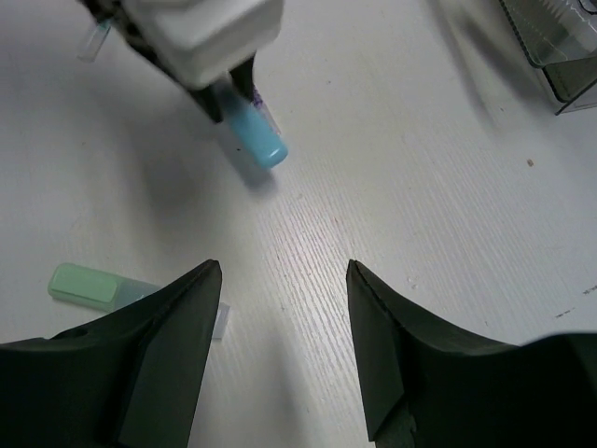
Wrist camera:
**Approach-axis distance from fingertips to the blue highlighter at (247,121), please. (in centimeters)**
Still 13.2 centimetres.

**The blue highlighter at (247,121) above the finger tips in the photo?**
Yes.

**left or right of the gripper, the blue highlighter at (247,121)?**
Looks like left.

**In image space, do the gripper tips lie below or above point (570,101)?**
In the picture, the gripper tips are below point (570,101).

